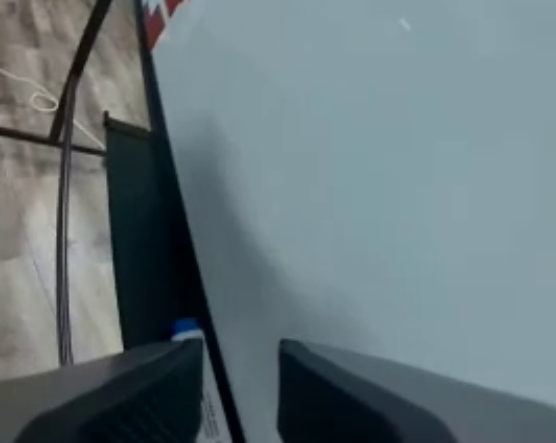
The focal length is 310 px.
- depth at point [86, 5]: 177.7 centimetres
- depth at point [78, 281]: 90.7 centimetres
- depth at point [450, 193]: 9.5 centimetres
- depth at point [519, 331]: 7.8 centimetres
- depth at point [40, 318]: 76.8 centimetres
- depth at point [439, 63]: 9.7 centimetres
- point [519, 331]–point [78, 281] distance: 110.6 centimetres
